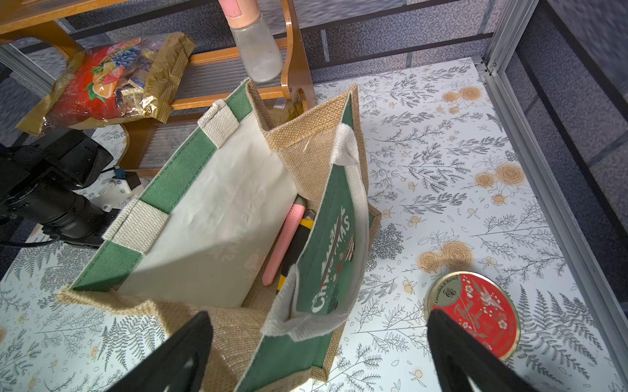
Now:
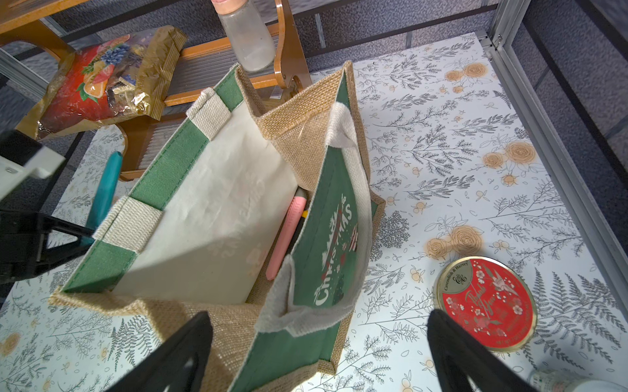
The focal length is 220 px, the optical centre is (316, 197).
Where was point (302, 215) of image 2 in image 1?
[301, 223]
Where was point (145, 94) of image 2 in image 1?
[153, 97]
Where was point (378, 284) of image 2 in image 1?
[372, 294]
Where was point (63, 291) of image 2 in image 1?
[71, 289]
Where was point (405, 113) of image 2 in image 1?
[403, 130]
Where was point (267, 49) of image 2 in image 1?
[275, 62]
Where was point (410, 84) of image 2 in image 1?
[409, 102]
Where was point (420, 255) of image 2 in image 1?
[412, 268]
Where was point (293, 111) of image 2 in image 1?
[300, 127]
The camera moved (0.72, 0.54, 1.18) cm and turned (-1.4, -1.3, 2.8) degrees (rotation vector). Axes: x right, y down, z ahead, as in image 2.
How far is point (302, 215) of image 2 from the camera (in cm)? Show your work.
In image 1: (301, 223)
Lens distortion: small
With the camera's turn undone = (301, 223) rotated by (1.4, 1.3, -2.8) degrees = (307, 218)
Disparity in x = 307 − 302 = 5 px, too small to triangulate
Estimated depth ≈ 39.9 cm
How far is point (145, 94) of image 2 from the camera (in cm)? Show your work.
In image 1: (153, 97)
Lens distortion: small, but non-square pixels can throw off triangulation
Estimated depth ≈ 35.5 cm
